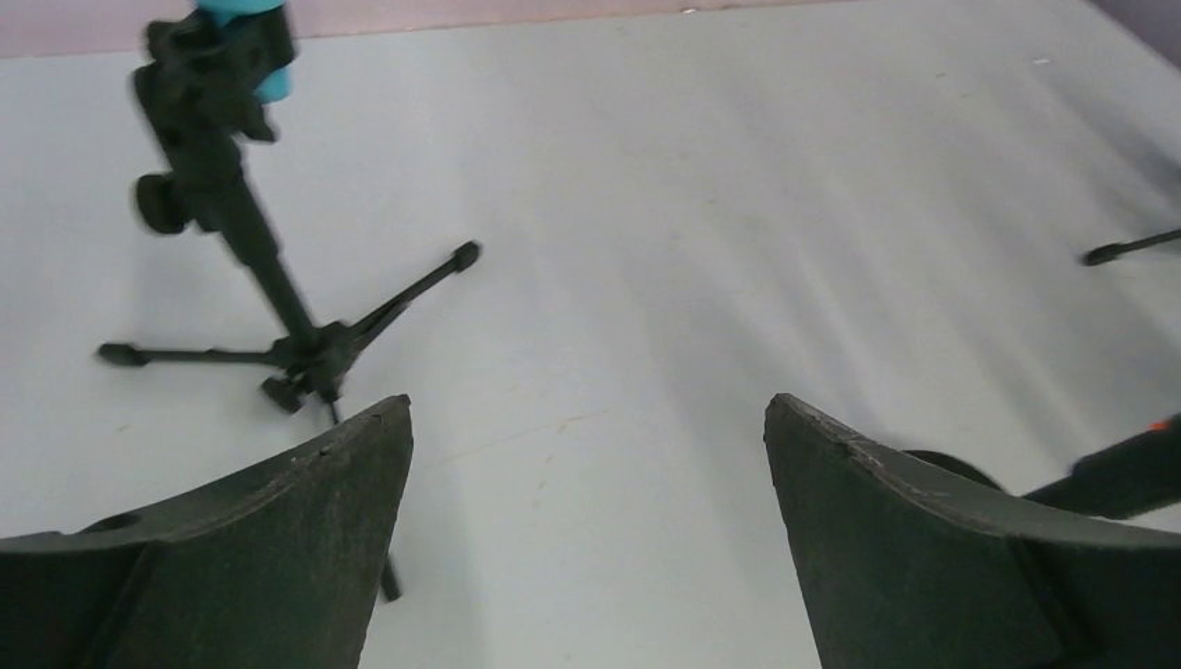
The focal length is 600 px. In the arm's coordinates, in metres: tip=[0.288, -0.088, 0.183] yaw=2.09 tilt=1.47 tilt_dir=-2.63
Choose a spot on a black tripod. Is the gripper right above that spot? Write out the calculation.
Black tripod: at (215, 59)
Going straight down, the gripper lands at: (562, 575)
Error right in the image ~ -0.121 m
Error up in the image ~ 0.111 m
Image right, in the arm's axes = (cos(yaw), sin(yaw)) = (cos(2.09), sin(2.09)) = (-0.496, 0.868)
Image up, in the arm's axes = (-sin(yaw), cos(yaw)) = (-0.868, -0.496)
Move = error right * image right + error up * image up = -0.121 * (-0.496, 0.868) + 0.111 * (-0.868, -0.496) = (-0.036, -0.160) m
Goal = tip + move = (0.288, -0.088) + (-0.036, -0.160) = (0.252, -0.248) m
Distance to move = sqrt((-0.036)**2 + (-0.160)**2) = 0.164 m
Lined up (within 0.02 m)? 0.164 >= 0.02, so no
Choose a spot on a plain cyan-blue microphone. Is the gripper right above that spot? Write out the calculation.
Plain cyan-blue microphone: at (276, 84)
Going straight down, the gripper lands at: (562, 575)
Error right in the image ~ -0.118 m
Error up in the image ~ 0.136 m
Image right, in the arm's axes = (cos(yaw), sin(yaw)) = (cos(2.09), sin(2.09)) = (-0.496, 0.868)
Image up, in the arm's axes = (-sin(yaw), cos(yaw)) = (-0.868, -0.496)
Move = error right * image right + error up * image up = -0.118 * (-0.496, 0.868) + 0.136 * (-0.868, -0.496) = (-0.060, -0.170) m
Goal = tip + move = (0.288, -0.088) + (-0.060, -0.170) = (0.228, -0.258) m
Distance to move = sqrt((-0.060)**2 + (-0.170)**2) = 0.180 m
Lined up (within 0.02 m)? 0.180 >= 0.02, so no
